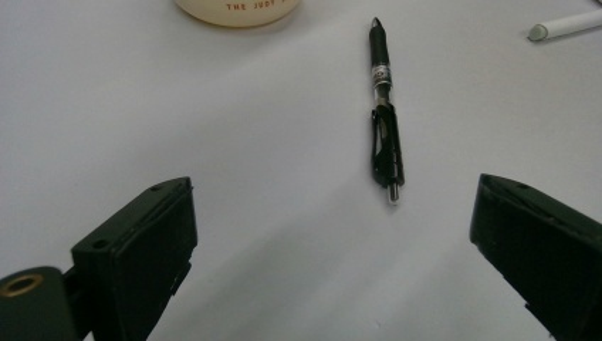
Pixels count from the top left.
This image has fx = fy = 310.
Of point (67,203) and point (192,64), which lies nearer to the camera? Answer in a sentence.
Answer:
For point (67,203) versus point (192,64), closer to the camera is point (67,203).
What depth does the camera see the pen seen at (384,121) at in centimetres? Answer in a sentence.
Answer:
The pen seen at (384,121) is at a depth of 17.4 cm.
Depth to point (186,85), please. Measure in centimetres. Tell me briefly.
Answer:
The range from the camera to point (186,85) is 18.8 cm.
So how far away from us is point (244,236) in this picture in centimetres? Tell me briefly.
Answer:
The camera sees point (244,236) at a depth of 14.3 cm.
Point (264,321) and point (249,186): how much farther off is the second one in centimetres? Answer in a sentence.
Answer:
The depth of point (249,186) minus the depth of point (264,321) comes out to 3.1 cm.
